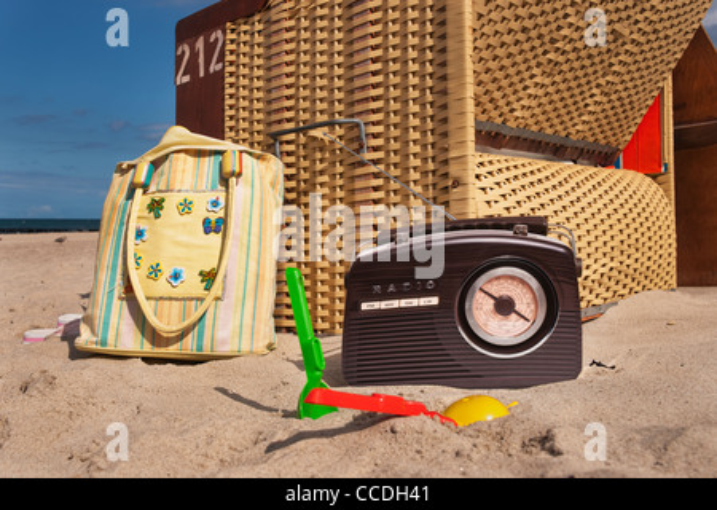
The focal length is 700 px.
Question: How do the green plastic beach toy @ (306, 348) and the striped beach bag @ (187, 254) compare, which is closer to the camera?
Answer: the green plastic beach toy

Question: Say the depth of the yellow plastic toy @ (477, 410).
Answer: approx. 68.2 cm

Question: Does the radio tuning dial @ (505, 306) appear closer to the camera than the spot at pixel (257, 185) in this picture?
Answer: yes

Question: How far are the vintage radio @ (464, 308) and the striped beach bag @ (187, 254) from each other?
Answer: approx. 48.6 cm

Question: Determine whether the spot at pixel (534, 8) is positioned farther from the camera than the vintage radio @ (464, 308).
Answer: yes

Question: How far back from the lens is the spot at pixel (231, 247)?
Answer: approx. 108.0 cm

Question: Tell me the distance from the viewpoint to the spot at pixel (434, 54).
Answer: approx. 110.2 cm

